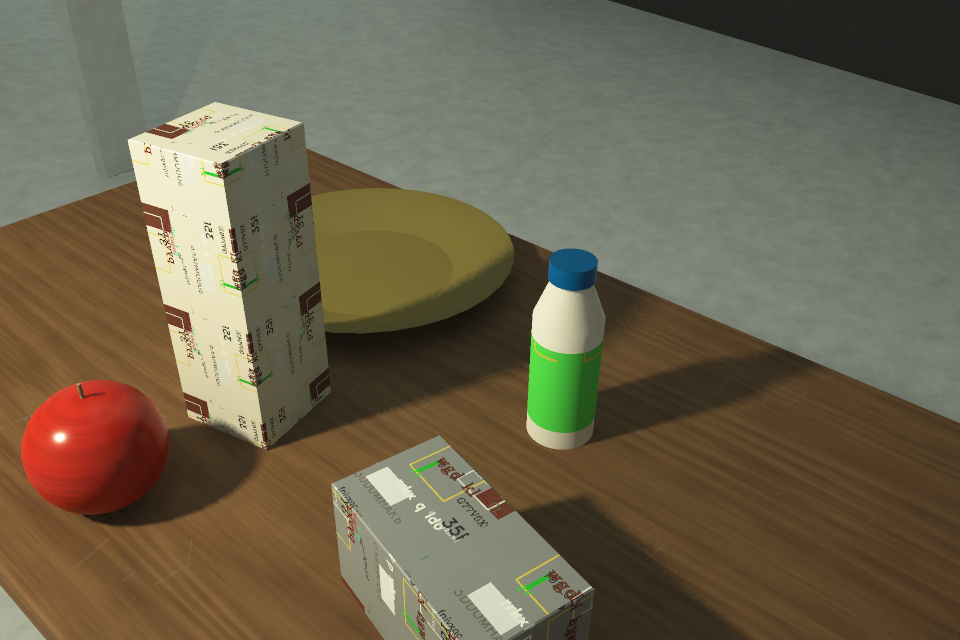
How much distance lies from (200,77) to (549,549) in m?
3.713

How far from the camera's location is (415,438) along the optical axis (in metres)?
0.609

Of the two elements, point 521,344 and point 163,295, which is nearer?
point 163,295

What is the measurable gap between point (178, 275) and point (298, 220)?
8.1 centimetres

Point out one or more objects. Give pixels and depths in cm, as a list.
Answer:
- plate [403, 258]: 80.7 cm

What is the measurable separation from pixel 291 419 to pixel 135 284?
0.253 metres

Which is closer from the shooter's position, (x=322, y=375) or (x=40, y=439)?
(x=40, y=439)

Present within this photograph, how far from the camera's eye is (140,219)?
0.872 metres

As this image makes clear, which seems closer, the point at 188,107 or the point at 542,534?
the point at 542,534

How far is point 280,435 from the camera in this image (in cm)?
60.6

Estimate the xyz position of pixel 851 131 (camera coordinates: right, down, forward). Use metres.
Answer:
(1.399, -0.710, 3.337)

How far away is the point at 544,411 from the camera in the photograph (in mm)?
589

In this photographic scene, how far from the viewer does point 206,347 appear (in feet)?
1.876

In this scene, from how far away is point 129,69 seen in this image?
2.818 m

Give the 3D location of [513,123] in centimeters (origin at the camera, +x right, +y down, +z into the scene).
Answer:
(12.7, -74.5, 335.9)

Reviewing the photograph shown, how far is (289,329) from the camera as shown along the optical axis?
581 mm

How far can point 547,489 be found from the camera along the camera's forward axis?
1.870 ft

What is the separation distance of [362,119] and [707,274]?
1557 mm
